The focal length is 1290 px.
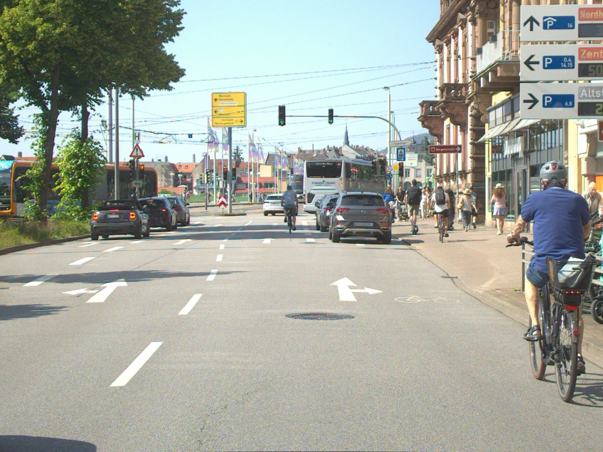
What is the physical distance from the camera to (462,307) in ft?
57.0

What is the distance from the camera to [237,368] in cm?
1083

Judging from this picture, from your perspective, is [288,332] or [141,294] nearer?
[288,332]

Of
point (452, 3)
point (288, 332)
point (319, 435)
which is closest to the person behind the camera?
point (319, 435)

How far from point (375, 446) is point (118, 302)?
34.1 ft

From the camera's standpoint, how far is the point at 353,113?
7286cm

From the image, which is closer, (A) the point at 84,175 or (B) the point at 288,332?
(B) the point at 288,332

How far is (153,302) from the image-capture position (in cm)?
1751

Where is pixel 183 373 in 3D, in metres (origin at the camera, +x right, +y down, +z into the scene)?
(-0.96, 1.20, 10.55)

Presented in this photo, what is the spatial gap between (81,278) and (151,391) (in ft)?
42.7

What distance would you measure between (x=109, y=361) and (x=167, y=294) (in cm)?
710

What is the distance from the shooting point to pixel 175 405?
9.06 meters

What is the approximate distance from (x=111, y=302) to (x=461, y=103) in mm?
43278

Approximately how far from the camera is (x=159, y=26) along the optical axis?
145ft

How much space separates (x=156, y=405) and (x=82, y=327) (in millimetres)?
5573

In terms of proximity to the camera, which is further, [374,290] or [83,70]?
[83,70]

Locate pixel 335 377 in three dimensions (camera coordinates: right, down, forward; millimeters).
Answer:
(281, 1220, 10478)

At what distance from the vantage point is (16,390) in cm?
991

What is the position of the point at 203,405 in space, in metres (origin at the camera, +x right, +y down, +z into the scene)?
(-0.68, 1.23, 8.96)

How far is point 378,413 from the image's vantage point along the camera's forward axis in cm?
879

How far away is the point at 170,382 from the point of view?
33.2ft

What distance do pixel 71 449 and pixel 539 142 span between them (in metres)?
36.4

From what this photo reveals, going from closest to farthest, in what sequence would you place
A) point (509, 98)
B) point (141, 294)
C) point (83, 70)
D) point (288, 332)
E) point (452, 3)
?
point (288, 332) → point (141, 294) → point (83, 70) → point (509, 98) → point (452, 3)
